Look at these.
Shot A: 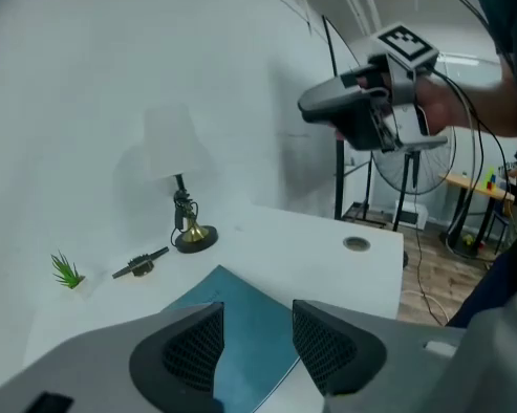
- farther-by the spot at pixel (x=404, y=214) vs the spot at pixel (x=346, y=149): 646 mm.
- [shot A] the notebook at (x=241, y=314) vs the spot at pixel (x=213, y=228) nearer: The notebook at (x=241, y=314).
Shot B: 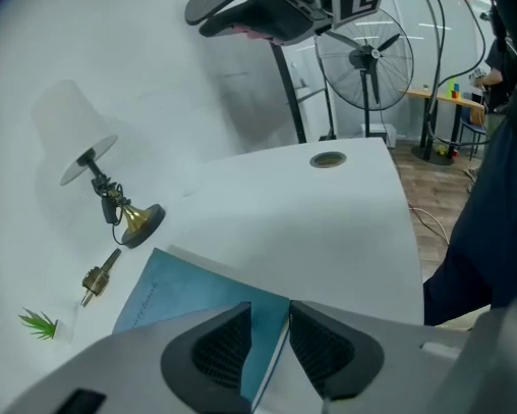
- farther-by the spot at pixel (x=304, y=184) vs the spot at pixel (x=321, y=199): 39 mm.
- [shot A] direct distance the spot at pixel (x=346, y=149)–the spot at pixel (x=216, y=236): 748 mm.
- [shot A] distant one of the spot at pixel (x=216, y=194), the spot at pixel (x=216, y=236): The spot at pixel (x=216, y=194).
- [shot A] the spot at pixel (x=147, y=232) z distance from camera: 437 mm.
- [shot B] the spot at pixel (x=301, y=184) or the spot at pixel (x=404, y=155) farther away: The spot at pixel (x=404, y=155).
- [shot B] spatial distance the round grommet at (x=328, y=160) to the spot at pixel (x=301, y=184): 81 mm.
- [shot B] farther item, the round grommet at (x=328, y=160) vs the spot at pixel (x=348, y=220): The round grommet at (x=328, y=160).
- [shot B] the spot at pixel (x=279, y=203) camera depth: 222 mm.
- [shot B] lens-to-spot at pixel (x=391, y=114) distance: 1387 mm.
